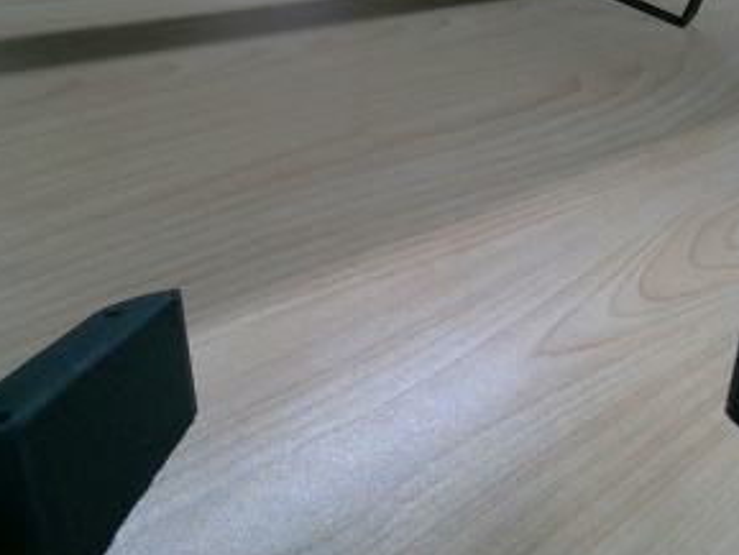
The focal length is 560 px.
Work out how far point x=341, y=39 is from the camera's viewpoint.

29.4 centimetres.

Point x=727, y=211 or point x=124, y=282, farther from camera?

Point x=727, y=211.

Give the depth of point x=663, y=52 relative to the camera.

32.1 centimetres.

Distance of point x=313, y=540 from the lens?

10.6 centimetres.

